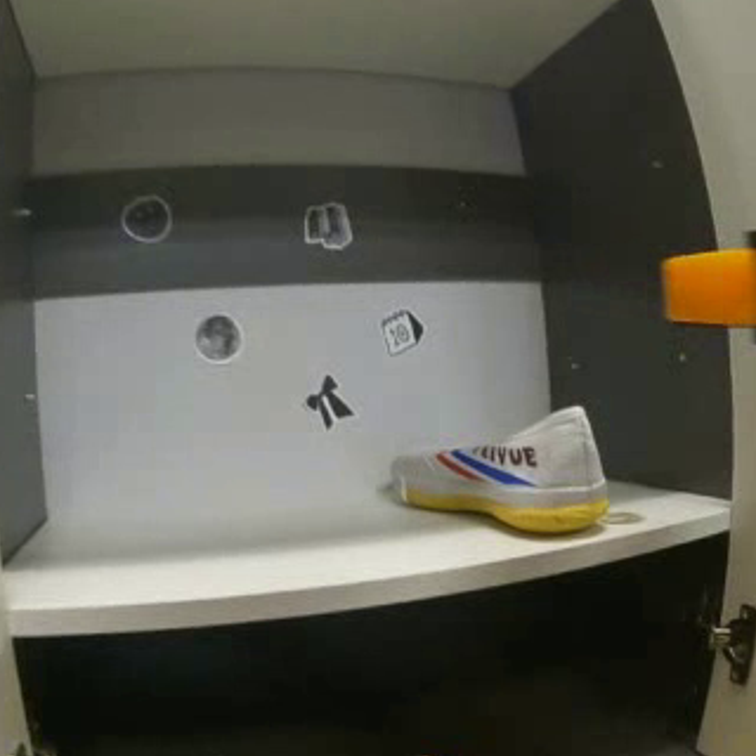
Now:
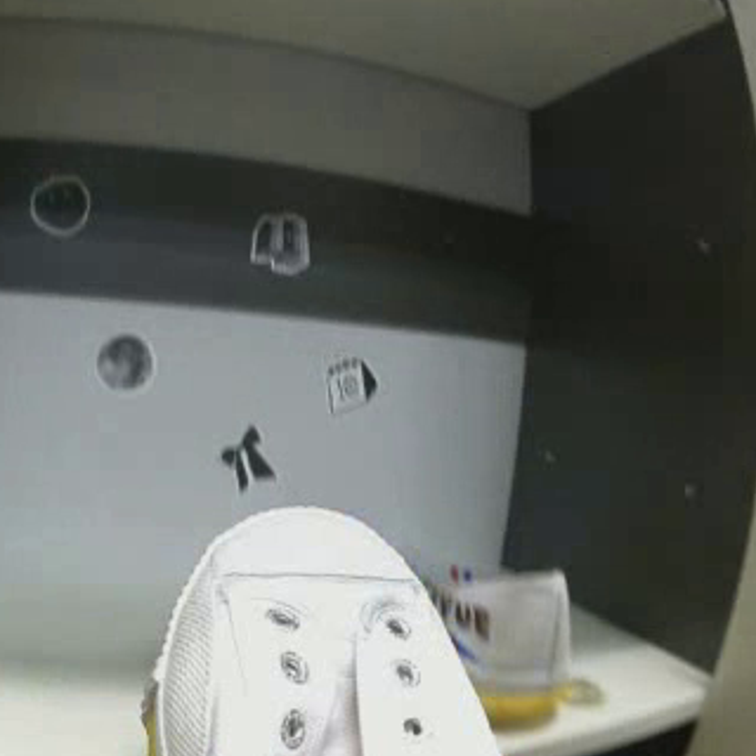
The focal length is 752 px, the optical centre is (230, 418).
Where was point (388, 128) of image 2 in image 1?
[395, 122]
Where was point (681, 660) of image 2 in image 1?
[706, 496]
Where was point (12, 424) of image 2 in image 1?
[142, 394]
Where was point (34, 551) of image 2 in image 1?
[174, 495]
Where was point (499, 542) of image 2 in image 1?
hidden
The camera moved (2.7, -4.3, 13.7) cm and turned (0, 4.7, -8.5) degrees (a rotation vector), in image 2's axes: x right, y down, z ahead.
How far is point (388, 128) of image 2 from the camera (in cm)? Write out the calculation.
Same point in image 1: (395, 122)
Lens distortion: too large to triangulate
Depth: about 54.6 cm
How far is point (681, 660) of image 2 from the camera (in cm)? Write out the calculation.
Same point in image 1: (706, 496)
Lens distortion: too large to triangulate
Depth: about 36.4 cm
